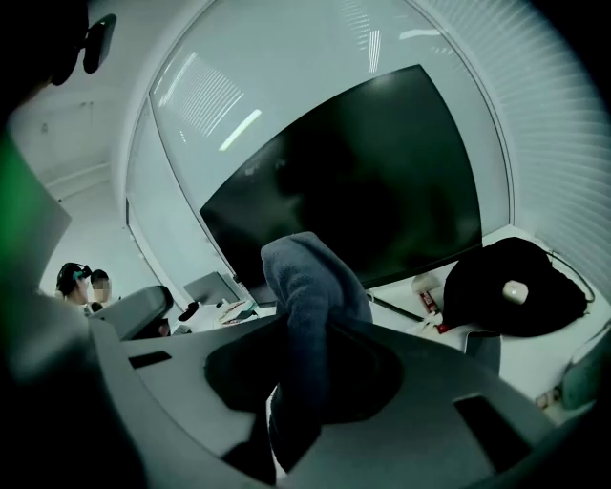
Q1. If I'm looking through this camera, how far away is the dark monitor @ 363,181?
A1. I'd estimate 226 mm.

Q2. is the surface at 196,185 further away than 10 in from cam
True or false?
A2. true

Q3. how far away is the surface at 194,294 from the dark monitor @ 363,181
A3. I'd say 1524 mm.

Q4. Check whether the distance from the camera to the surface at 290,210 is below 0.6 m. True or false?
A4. true

